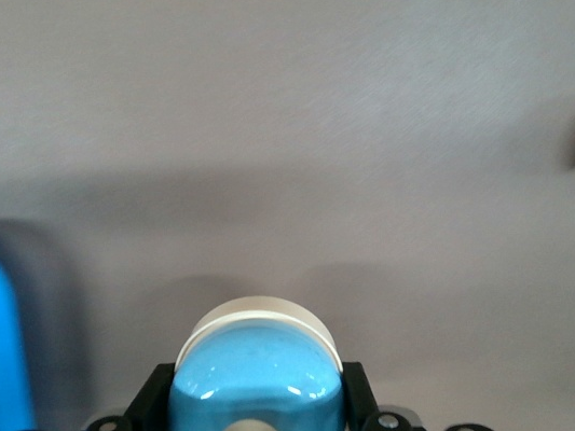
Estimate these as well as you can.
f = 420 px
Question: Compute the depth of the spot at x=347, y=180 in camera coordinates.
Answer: Around 20.5 centimeters.

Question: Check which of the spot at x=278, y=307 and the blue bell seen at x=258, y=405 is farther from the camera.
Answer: The farther one is the spot at x=278, y=307.

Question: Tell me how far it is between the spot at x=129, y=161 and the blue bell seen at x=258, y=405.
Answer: Straight line: 13.5 centimeters.

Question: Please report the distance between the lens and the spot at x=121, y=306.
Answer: Its depth is about 21.4 centimeters.

